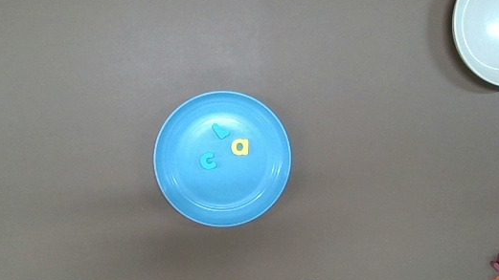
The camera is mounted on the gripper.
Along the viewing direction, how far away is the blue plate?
Approximately 55.4 centimetres

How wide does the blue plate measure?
Approximately 19.8 centimetres

